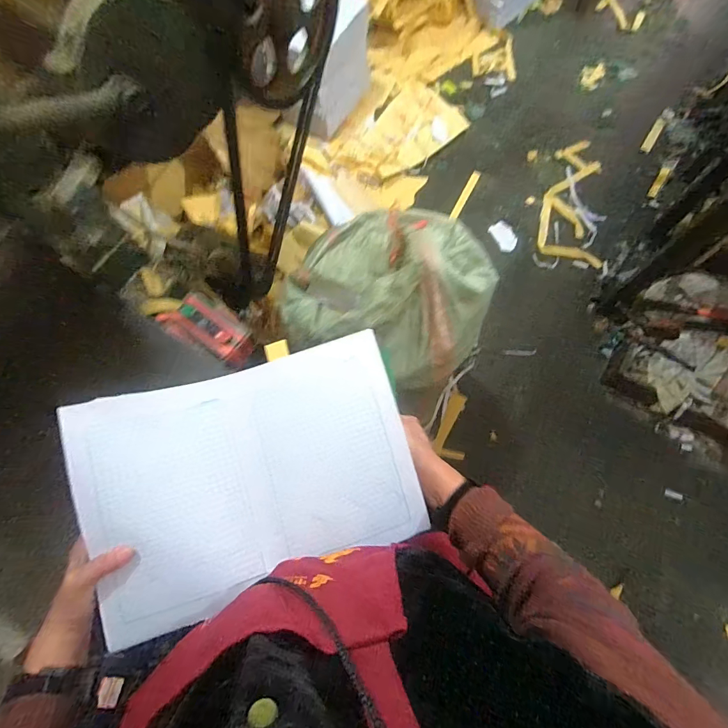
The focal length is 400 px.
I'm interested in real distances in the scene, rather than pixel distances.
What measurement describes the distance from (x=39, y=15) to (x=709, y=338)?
1.85 meters

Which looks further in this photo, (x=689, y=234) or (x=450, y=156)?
(x=450, y=156)

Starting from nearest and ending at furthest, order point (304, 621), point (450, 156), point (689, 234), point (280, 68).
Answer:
1. point (304, 621)
2. point (280, 68)
3. point (689, 234)
4. point (450, 156)

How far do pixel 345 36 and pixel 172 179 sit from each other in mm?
917

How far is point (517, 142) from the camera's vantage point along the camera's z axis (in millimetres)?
1882

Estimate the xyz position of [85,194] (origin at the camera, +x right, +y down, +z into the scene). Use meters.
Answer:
(-0.523, -0.318, 0.756)

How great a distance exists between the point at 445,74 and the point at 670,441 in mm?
1943

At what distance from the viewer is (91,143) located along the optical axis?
0.71 m

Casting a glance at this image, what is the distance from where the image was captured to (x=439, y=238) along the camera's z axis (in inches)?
37.61

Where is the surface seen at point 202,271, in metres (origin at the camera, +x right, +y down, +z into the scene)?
(-0.473, -0.270, 1.180)

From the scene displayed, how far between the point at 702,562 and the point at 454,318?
1.24 meters

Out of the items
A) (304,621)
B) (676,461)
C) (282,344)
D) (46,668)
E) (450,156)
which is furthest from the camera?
(450,156)

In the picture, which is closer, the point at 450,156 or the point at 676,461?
the point at 676,461

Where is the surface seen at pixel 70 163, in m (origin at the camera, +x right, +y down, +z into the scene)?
(-0.513, -0.349, 0.702)

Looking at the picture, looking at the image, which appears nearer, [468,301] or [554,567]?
[554,567]

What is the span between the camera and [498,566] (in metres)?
0.42

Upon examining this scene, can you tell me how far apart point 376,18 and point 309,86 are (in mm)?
1372

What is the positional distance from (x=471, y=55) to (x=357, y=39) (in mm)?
709

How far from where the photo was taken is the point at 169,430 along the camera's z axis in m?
0.48

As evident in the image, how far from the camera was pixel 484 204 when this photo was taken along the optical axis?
177.7 cm

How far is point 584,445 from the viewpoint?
1.46 m

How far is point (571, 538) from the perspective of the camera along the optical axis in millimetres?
1412

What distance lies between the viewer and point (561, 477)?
4.827 ft
